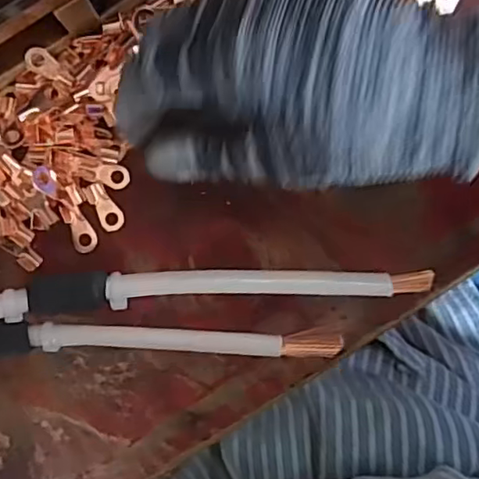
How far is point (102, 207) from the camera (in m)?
0.28
